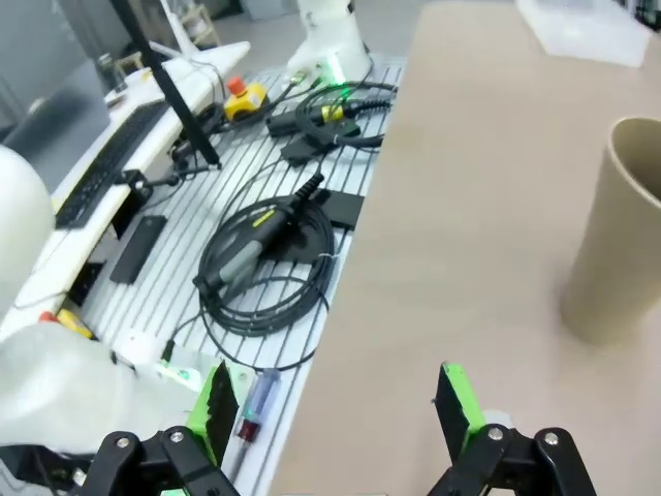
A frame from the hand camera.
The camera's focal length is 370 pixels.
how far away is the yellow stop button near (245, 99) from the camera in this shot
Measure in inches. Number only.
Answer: 29.6
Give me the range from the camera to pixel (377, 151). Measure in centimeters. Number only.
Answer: 62.6
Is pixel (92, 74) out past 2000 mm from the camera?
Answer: No
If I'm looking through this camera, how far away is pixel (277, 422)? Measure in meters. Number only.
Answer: 0.411
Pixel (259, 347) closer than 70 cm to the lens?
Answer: Yes
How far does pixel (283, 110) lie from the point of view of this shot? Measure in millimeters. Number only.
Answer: 743
